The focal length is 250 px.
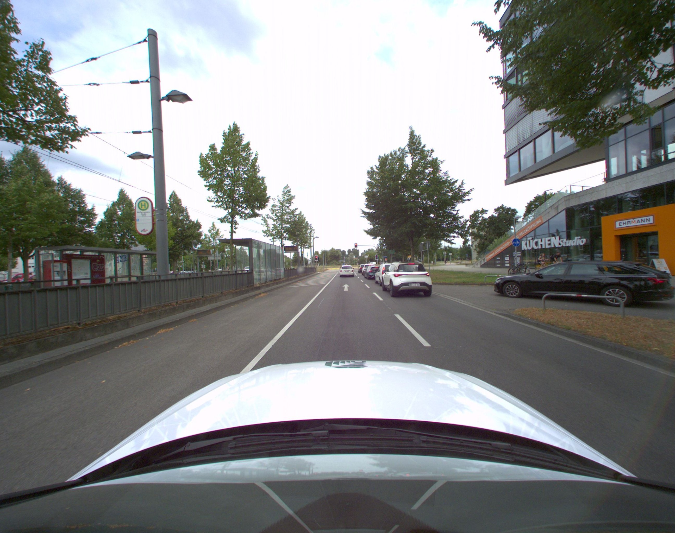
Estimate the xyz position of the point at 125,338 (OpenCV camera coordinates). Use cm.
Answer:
(-443, 150, 516)

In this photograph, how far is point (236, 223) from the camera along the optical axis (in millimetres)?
13130

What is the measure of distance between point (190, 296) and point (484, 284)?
51.8ft

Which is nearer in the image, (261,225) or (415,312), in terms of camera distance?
(415,312)

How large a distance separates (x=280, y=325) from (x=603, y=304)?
10280mm

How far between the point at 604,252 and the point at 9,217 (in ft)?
120

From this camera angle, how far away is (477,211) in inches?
2881

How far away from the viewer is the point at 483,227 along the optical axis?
246 feet

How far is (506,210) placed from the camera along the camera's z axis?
72073mm

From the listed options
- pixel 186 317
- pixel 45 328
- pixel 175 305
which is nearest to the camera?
pixel 45 328

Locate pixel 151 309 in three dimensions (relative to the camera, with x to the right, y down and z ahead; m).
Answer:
(-5.15, 1.19, 6.80)

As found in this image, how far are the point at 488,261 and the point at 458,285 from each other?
76.1 feet

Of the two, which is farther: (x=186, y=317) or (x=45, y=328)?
(x=186, y=317)

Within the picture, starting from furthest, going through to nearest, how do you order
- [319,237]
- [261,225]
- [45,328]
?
[319,237], [261,225], [45,328]

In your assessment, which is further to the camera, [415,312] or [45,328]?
[415,312]

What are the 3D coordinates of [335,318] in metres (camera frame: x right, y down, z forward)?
(-0.18, 1.49, 7.14)

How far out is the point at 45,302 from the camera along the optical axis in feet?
14.6

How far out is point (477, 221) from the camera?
76.5m

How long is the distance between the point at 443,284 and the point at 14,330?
17.9m

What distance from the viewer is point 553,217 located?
2309cm

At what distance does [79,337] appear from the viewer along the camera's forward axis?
4.81m

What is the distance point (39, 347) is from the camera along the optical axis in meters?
4.17

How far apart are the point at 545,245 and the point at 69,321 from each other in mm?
31236
